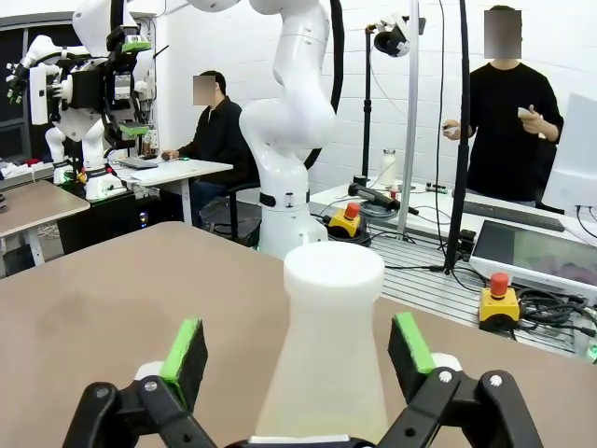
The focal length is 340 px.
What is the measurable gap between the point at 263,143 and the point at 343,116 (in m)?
2.20

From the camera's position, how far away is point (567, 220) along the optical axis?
973 mm

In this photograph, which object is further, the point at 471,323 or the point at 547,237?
the point at 547,237

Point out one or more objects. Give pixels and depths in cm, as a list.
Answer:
- flask (331, 309): 15.4 cm

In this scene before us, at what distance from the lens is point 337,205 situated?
1.13m

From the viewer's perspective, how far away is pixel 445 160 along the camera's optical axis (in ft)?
7.61

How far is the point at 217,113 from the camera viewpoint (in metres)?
2.19

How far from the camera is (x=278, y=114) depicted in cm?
65.5

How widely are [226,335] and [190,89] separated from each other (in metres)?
4.10

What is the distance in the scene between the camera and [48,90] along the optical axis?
12.40 inches

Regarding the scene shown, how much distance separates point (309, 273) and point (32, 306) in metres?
0.48

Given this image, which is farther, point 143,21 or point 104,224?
point 143,21

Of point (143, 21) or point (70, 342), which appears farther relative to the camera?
point (143, 21)

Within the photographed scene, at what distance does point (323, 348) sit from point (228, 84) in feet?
12.26

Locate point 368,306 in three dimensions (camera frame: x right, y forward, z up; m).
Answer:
(0.036, 0.160, -0.037)

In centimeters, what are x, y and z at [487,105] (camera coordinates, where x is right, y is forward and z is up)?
(80.9, 120.2, 52.6)

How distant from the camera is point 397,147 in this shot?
252.4 centimetres

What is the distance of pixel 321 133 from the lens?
0.64m
